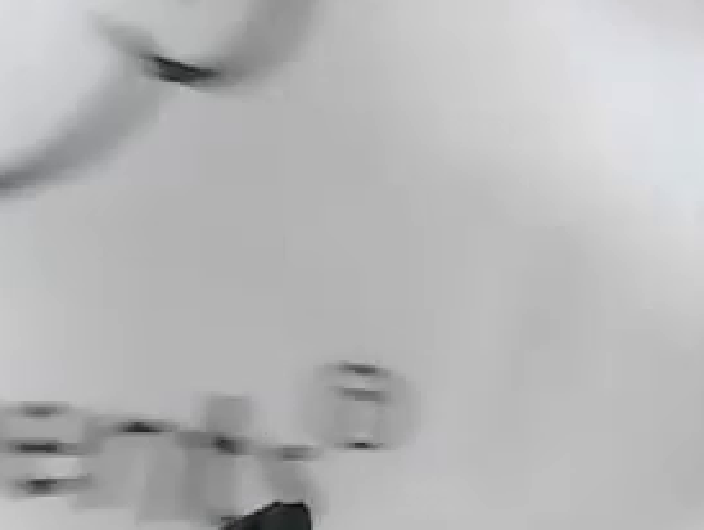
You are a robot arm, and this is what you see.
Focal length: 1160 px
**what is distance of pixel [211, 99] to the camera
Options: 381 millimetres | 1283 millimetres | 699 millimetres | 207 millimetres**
207 millimetres

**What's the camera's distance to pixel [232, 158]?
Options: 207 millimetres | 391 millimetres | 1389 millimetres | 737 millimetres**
207 millimetres

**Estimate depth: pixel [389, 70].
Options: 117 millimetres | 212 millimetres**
212 millimetres

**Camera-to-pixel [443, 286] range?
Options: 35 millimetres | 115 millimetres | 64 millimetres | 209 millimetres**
209 millimetres

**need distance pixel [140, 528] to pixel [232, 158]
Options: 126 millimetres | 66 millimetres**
66 millimetres

